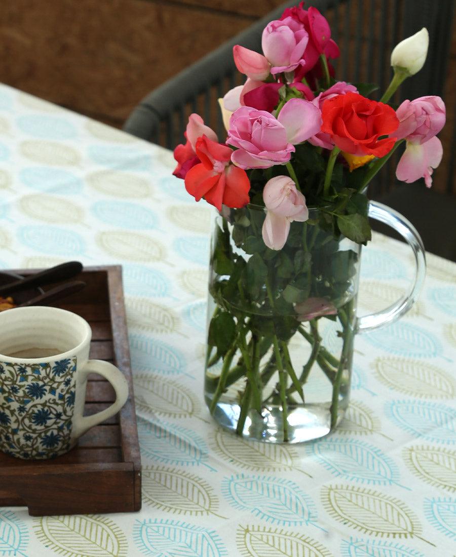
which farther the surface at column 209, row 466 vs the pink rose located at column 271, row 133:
The surface at column 209, row 466.
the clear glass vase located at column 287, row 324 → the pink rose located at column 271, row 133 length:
7 in.
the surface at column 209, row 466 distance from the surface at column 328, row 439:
5 in.
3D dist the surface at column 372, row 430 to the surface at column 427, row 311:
10 in.
